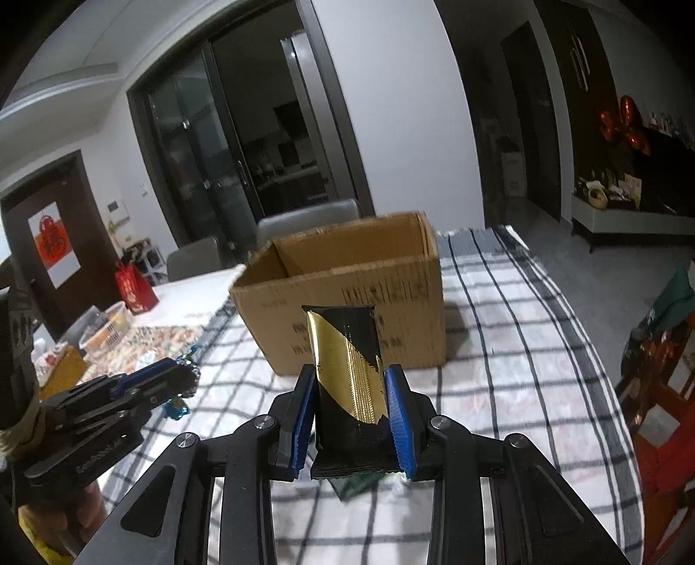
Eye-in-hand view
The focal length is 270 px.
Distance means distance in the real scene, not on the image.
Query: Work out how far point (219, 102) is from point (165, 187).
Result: It comes to 0.82 m.
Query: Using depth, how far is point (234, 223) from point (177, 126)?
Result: Estimated: 0.91 m.
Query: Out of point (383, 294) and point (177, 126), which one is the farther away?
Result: Point (177, 126) is further.
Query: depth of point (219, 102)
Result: Around 1.18 m.
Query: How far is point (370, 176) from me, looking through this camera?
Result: About 1.28 m from the camera.
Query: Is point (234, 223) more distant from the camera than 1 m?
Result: yep
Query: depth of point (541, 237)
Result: It's roughly 1.86 m from the lens.
